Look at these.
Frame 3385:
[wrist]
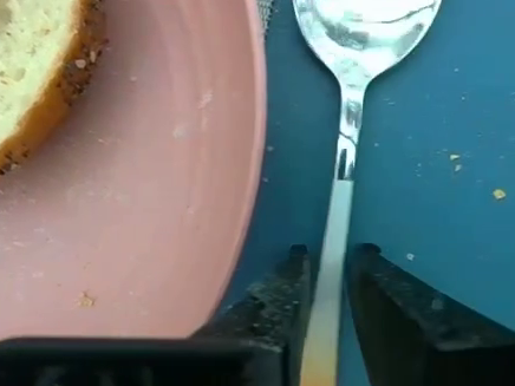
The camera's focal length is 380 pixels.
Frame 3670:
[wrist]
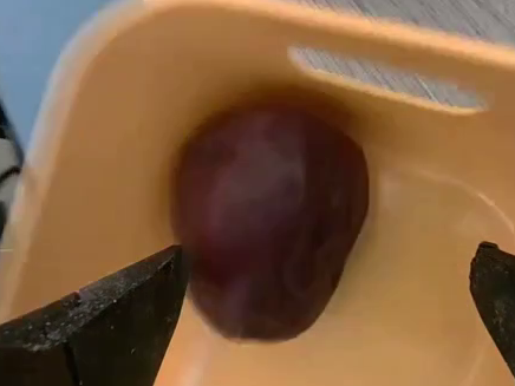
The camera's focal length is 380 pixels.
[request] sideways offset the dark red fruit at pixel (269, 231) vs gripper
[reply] 0.6 inches to the left
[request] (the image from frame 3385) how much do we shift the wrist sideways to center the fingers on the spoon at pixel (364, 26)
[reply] 0.4 inches to the right
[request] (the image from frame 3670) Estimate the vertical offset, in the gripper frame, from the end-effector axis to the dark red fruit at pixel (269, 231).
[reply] 0.2 inches up
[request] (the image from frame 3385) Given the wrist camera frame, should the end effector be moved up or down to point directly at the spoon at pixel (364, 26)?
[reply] Up
